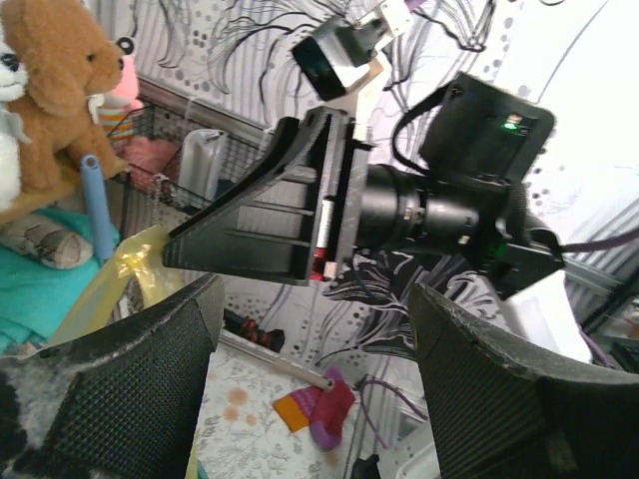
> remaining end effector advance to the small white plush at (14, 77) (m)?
The small white plush at (14, 77) is 0.270 m ahead.
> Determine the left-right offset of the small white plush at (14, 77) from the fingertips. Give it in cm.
Should be 29.8 cm to the left.
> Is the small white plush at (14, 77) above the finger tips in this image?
Yes.
